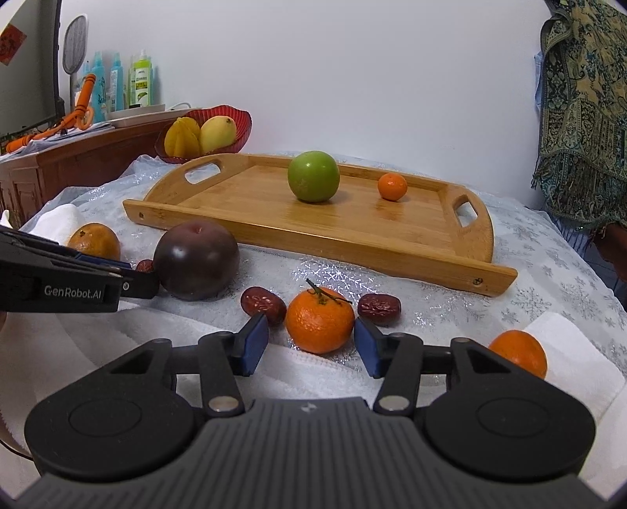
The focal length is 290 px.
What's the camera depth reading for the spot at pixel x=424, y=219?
302 mm
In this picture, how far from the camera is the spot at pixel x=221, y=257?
189 mm
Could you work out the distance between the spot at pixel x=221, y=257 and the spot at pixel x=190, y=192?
187 mm
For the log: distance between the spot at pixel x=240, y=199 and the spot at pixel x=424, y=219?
209 mm
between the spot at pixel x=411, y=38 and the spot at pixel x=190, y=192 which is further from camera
the spot at pixel x=411, y=38
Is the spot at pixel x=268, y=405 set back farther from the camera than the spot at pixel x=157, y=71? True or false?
false
